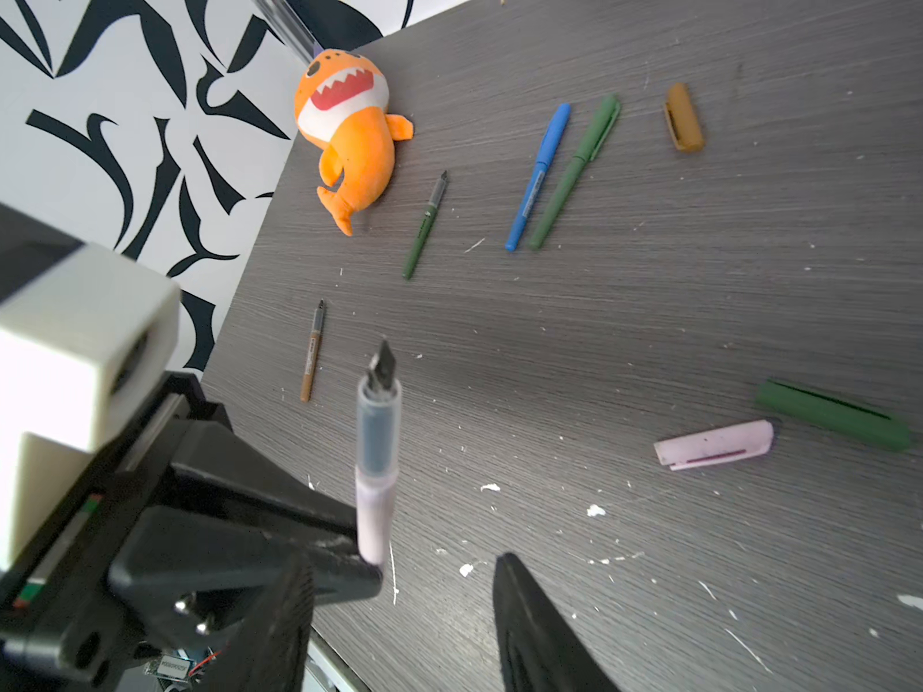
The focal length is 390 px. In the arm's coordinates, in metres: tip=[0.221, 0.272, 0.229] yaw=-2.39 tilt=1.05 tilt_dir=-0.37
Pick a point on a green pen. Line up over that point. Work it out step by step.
Green pen: at (604, 119)
Going straight down, the gripper lands at: (601, 551)
Gap right in the picture ≈ 0.070 m
Gap up in the picture ≈ 0.315 m
Picture right, in the arm's axes = (cos(yaw), sin(yaw)) = (cos(-2.39), sin(-2.39)) = (-0.731, -0.683)
Picture up, in the arm's axes = (-sin(yaw), cos(yaw)) = (0.683, -0.731)
Move = gap right * picture right + gap up * picture up = 0.070 * (-0.731, -0.683) + 0.315 * (0.683, -0.731) = (0.164, -0.278) m
Goal = tip + move = (0.221, 0.272) + (0.164, -0.278) = (0.385, -0.006) m
Length of the move = sqrt(0.164^2 + (-0.278)^2) = 0.323 m
Already lined up (within 0.02 m)? 0.323 >= 0.02, so no
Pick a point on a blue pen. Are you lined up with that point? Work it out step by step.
Blue pen: at (554, 133)
Going straight down, the gripper lands at: (601, 551)
Gap right in the picture ≈ 0.029 m, after correcting for the viewing angle (in raw pixels, the point is left of the landing spot)
Gap up in the picture ≈ 0.327 m
Picture right, in the arm's axes = (cos(yaw), sin(yaw)) = (cos(-2.39), sin(-2.39)) = (-0.731, -0.683)
Picture up, in the arm's axes = (-sin(yaw), cos(yaw)) = (0.683, -0.731)
Move = gap right * picture right + gap up * picture up = 0.029 * (-0.731, -0.683) + 0.327 * (0.683, -0.731) = (0.202, -0.259) m
Goal = tip + move = (0.221, 0.272) + (0.202, -0.259) = (0.423, 0.013) m
Length of the move = sqrt(0.202^2 + (-0.259)^2) = 0.328 m
Lined up (within 0.02 m)? 0.328 >= 0.02, so no
